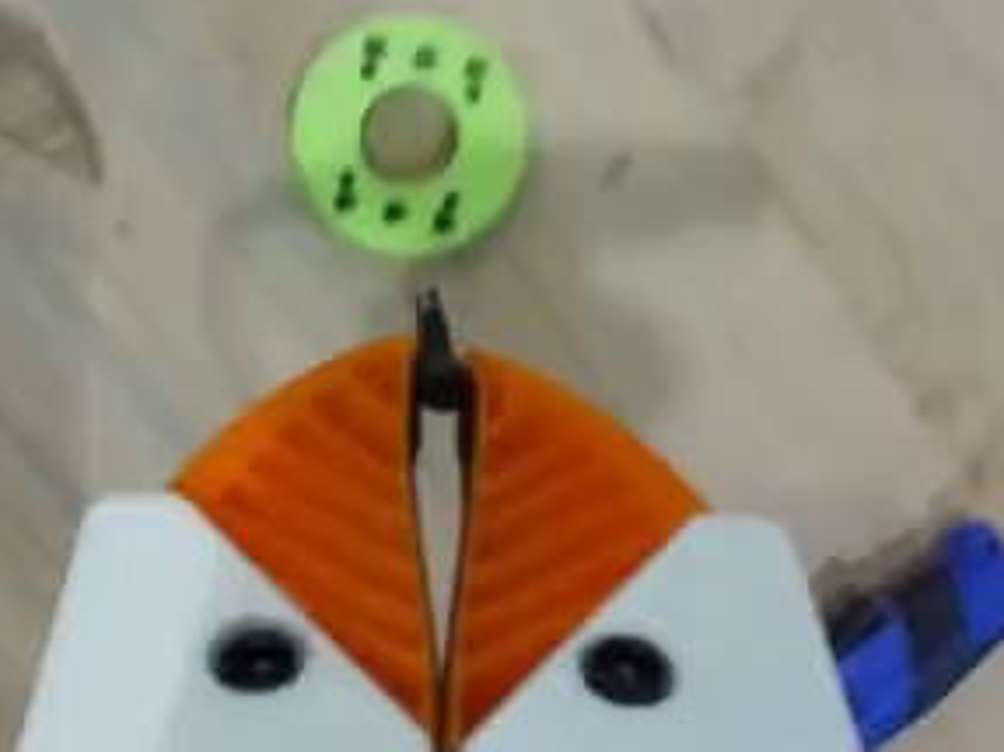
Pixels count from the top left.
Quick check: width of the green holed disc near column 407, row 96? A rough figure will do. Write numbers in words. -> nine centimetres
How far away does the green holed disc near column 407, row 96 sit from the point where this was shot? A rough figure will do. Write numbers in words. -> forty-nine centimetres
